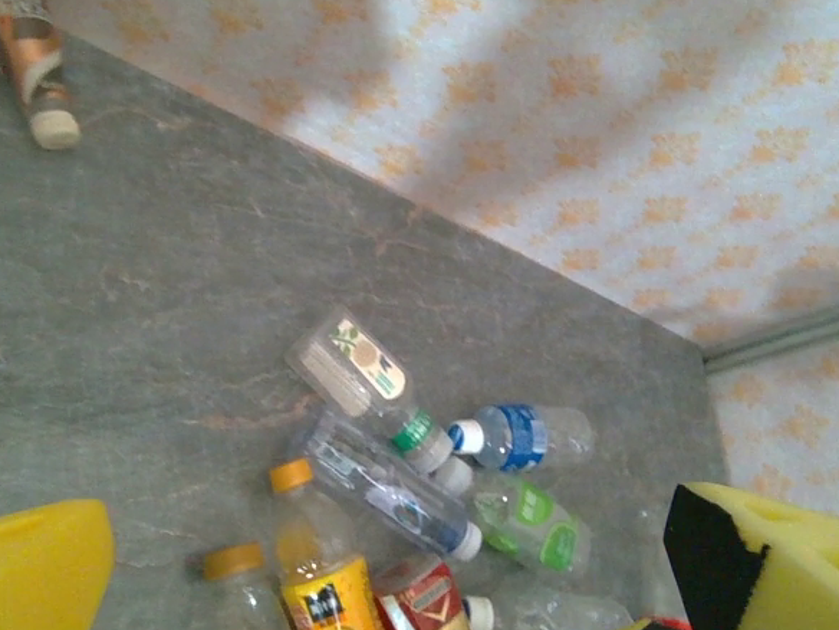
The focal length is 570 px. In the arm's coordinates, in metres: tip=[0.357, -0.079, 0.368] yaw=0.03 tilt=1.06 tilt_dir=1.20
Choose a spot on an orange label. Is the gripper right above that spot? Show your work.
Orange label: pixel (334, 612)
Spot straight below the gripper: (76, 578)
Gap right in the picture ≈ 0.154 m
Gap up in the picture ≈ -0.020 m
Picture right, in the arm's axes = (cos(yaw), sin(yaw)) = (cos(0.03), sin(0.03)) = (1.000, 0.030)
Picture up, in the arm's axes = (-sin(yaw), cos(yaw)) = (-0.030, 1.000)
Move = gap right × picture right + gap up × picture up = 0.154 × (1.000, 0.030) + (-0.020) × (-0.030, 1.000) = (0.155, -0.015) m
Goal = tip + move = (0.357, -0.079) + (0.155, -0.015) = (0.512, -0.094) m
Distance to move = √(0.155² + (-0.015)²) = 0.156 m
Lined up (within 0.02 m)? 0.156 ≥ 0.02, so no
